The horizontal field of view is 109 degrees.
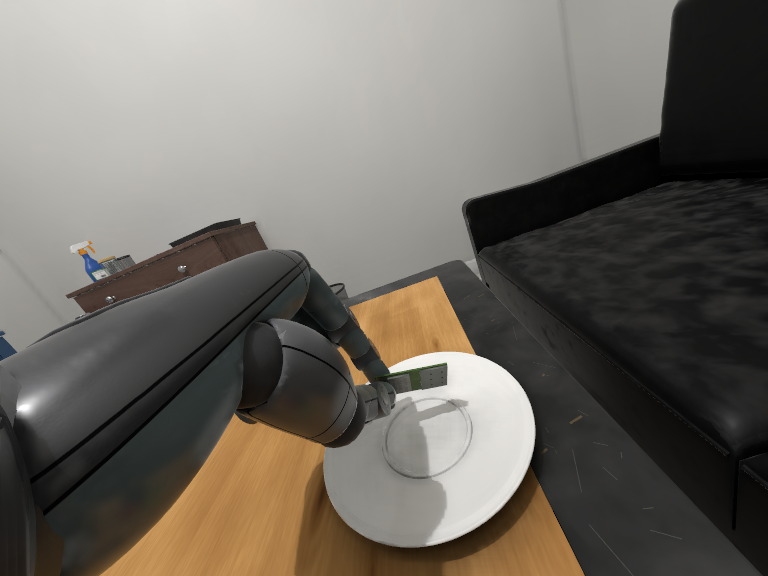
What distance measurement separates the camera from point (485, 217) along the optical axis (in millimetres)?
965

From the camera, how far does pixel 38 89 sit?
148.3 centimetres

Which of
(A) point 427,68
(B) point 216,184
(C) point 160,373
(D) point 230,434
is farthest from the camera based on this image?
(B) point 216,184

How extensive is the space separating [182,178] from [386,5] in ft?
4.719

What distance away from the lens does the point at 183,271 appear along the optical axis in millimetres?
1323

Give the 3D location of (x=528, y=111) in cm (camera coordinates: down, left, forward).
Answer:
(-93.8, -76.8, 144.4)

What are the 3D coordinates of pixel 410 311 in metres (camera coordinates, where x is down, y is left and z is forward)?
(0.036, -0.040, 0.411)

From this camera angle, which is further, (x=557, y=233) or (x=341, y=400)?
(x=557, y=233)

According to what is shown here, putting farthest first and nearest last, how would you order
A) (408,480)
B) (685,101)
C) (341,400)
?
(685,101), (408,480), (341,400)

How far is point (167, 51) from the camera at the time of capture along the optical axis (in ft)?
4.609

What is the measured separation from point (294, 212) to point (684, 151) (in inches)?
65.49

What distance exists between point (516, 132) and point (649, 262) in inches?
49.93

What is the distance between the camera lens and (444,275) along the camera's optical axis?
1.617ft

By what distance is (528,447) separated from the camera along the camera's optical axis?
0.150m

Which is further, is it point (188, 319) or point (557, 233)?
point (557, 233)

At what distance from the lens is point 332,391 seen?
9.6 centimetres

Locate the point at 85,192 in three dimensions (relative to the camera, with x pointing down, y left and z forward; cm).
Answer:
(-58.5, 182.8, 166.4)

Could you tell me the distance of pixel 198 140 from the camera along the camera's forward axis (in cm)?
154.4

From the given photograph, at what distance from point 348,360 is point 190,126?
185.5 centimetres

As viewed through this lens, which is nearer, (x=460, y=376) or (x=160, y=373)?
(x=160, y=373)

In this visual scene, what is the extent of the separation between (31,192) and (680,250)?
301.4cm

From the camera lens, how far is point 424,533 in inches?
5.22

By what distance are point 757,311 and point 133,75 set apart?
2.412 metres
